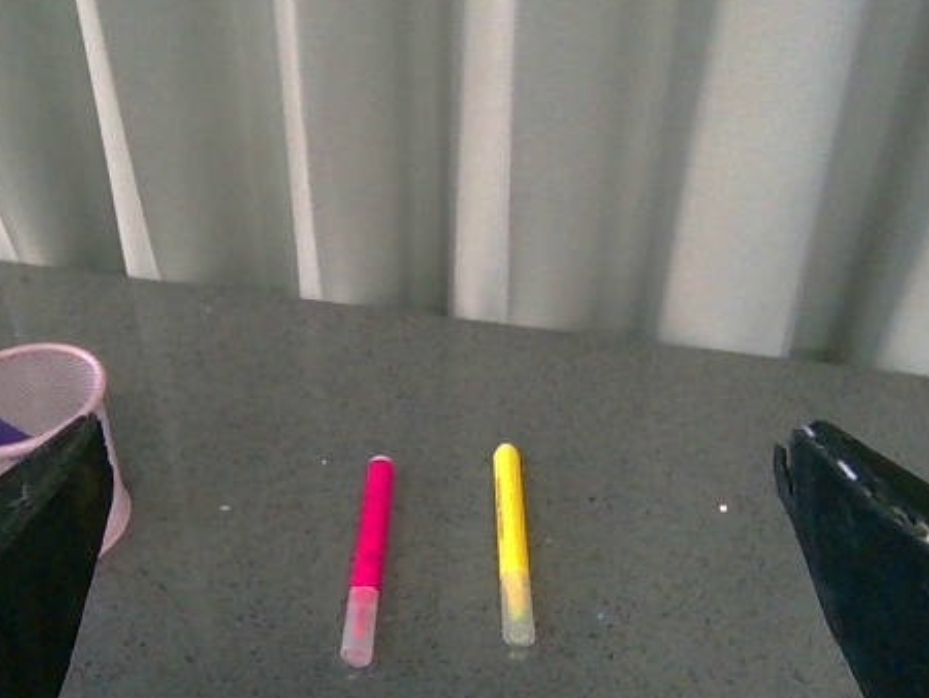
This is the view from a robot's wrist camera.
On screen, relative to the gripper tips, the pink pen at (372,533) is lower.
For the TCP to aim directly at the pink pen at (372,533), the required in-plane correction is 0.2 inches left and 11.4 inches down.
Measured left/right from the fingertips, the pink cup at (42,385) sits 7.8 inches left.
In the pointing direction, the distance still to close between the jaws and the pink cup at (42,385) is 11.9 inches.
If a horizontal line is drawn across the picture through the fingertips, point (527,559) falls below it.
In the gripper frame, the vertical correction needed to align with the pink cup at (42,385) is 9.2 inches down.
